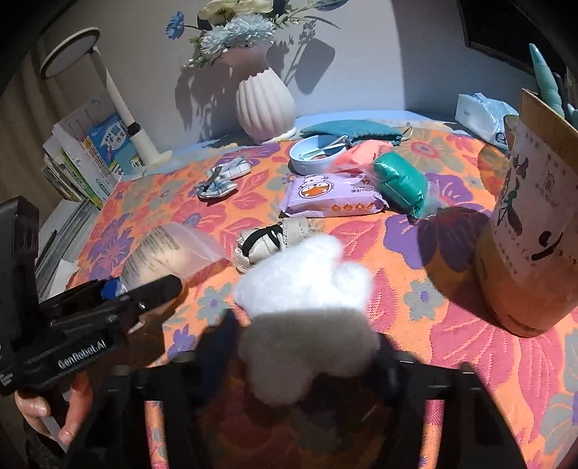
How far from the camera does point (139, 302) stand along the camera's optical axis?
0.12m

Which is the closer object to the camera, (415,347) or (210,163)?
(415,347)

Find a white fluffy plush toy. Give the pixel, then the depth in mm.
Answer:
(303, 289), 115 mm

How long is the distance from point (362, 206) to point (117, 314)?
0.607 feet

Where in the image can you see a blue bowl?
(311,155)

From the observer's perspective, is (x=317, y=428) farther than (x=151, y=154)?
No

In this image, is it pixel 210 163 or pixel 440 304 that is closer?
pixel 440 304

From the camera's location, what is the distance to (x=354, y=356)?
0.09 m

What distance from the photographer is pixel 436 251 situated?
135mm

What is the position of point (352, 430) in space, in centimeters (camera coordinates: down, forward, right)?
(9.0, 8.5, 3.1)

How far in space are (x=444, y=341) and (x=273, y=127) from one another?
0.33m

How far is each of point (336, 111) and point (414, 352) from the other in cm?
43.4

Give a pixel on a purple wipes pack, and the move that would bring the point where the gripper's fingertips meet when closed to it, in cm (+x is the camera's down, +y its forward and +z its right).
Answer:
[332,198], offset (-8.1, 3.7, 3.1)

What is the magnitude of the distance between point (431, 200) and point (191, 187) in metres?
0.30

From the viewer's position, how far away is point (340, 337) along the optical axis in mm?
96

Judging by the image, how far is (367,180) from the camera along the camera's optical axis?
170 millimetres

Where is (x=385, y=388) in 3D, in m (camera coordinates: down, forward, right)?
(0.049, 0.067, 0.035)

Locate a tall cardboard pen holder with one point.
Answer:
(524, 224)

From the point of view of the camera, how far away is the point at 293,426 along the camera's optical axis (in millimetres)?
94

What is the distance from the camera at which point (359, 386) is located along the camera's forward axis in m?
0.10

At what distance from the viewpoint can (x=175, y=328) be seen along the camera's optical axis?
0.502 feet
